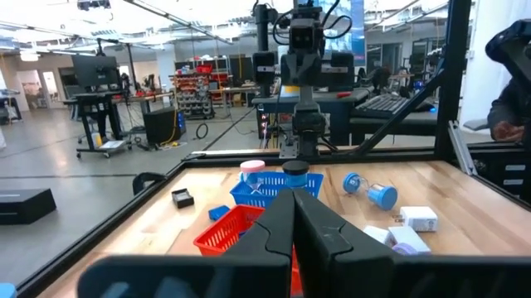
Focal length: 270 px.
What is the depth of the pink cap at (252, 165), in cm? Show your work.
Physical span ≈ 4.0 cm
Endpoints: (241, 168), (264, 164)
Span in pixels = √((264 − 241)² + (168 − 164)²) = 23 px
Distance from the camera = focal length × physical span / span in pixels = 270 × 4.0 / 23 = 47.0 cm
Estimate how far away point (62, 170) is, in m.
3.541
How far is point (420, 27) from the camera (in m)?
4.315
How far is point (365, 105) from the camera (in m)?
1.065
